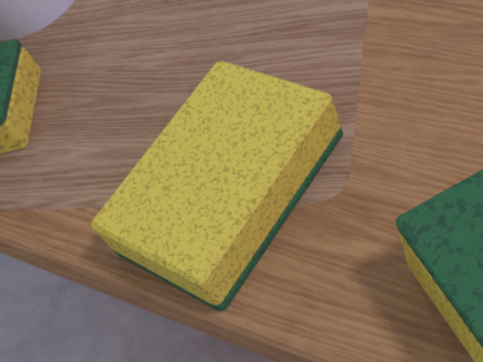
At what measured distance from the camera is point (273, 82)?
1.162ft

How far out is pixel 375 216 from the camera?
0.331m

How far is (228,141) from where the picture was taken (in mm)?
342

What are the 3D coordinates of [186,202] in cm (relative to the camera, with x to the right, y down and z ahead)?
(-2.5, 1.0, 32.9)

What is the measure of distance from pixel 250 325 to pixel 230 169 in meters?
0.071

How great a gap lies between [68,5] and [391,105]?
0.825 feet

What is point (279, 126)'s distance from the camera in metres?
0.337

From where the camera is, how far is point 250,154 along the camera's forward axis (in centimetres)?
33.3

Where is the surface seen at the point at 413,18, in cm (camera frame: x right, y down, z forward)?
(9.4, -8.9, 39.2)

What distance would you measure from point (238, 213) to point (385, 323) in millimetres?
78

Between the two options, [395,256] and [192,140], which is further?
[192,140]

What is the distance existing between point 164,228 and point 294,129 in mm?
75

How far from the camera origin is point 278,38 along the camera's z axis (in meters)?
0.416

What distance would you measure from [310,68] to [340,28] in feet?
0.104

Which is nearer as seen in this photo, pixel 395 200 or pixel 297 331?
pixel 297 331

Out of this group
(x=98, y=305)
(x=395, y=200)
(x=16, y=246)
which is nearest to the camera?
(x=395, y=200)

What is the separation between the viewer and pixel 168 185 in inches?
13.32

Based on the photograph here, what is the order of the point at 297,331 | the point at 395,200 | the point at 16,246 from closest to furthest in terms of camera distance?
the point at 297,331, the point at 395,200, the point at 16,246

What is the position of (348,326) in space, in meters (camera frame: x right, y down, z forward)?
(0.045, 0.062, 0.305)

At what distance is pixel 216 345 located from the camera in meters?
1.101

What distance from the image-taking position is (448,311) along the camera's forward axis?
27.4cm

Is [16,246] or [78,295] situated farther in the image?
[78,295]

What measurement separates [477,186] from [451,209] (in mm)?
14
